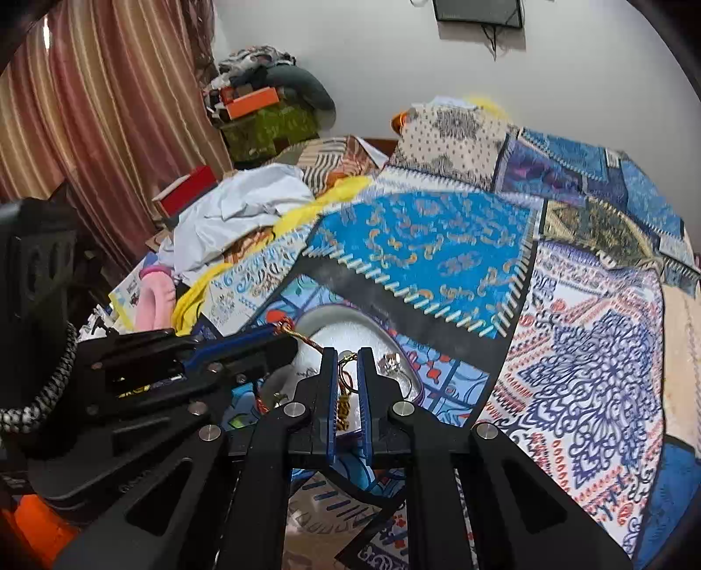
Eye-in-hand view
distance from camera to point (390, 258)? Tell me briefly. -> Close to 9.8 inches.
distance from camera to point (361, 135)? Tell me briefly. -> Close to 57.9 inches.
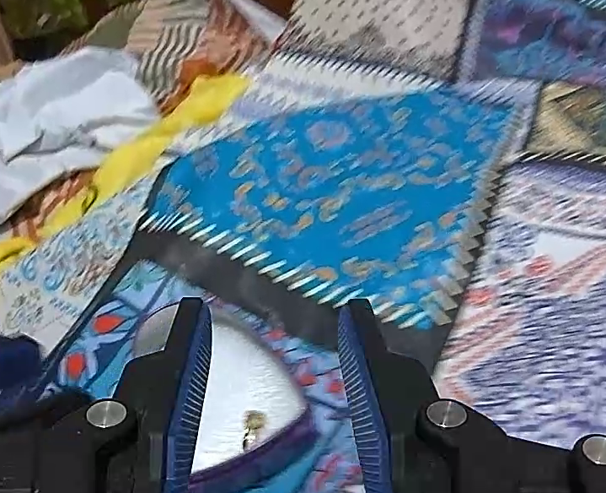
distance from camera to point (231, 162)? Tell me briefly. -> Close to 14.0 inches.
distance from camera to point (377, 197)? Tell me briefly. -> Close to 13.3 inches.
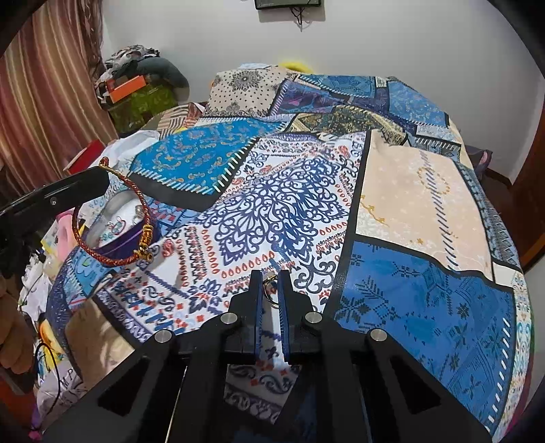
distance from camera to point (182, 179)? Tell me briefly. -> Close to 11.3 inches.
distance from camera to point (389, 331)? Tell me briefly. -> Close to 3.5 inches.
